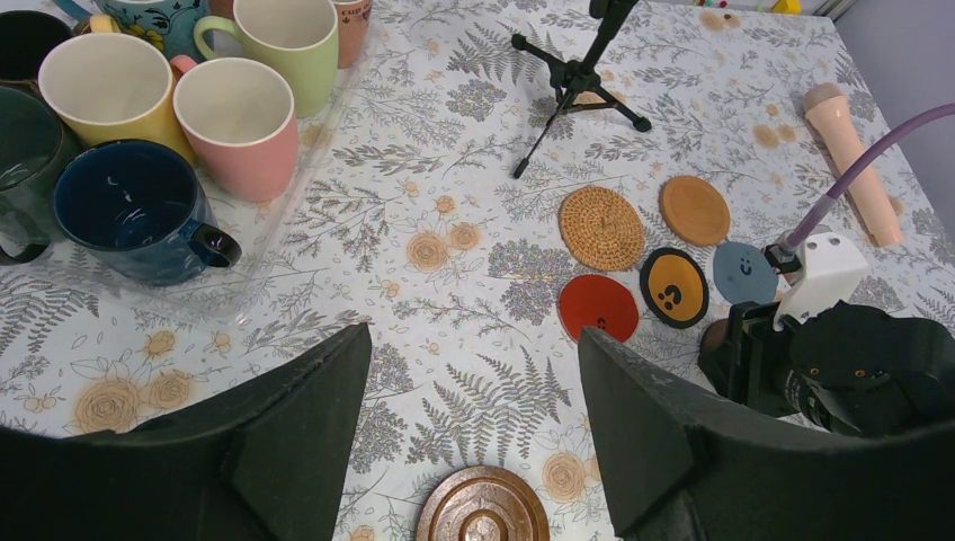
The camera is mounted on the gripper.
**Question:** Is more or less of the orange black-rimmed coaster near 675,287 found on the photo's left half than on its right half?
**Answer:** less

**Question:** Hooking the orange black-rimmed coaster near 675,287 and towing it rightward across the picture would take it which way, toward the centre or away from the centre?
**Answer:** away from the centre

